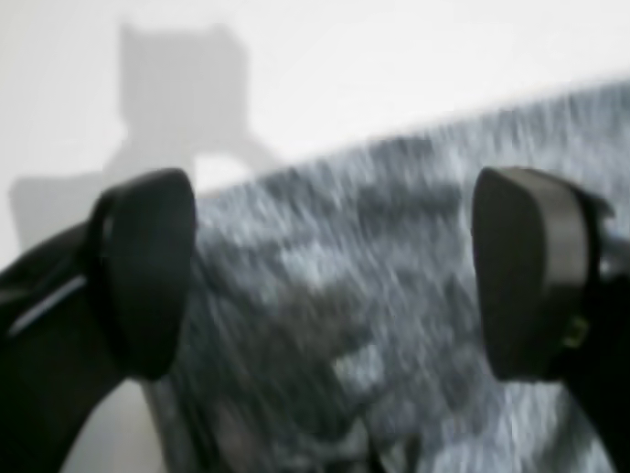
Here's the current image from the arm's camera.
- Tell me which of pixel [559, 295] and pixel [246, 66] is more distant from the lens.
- Pixel [246, 66]
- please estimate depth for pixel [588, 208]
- 7.5cm
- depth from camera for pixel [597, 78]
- 14.5cm
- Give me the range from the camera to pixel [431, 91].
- 15.1cm
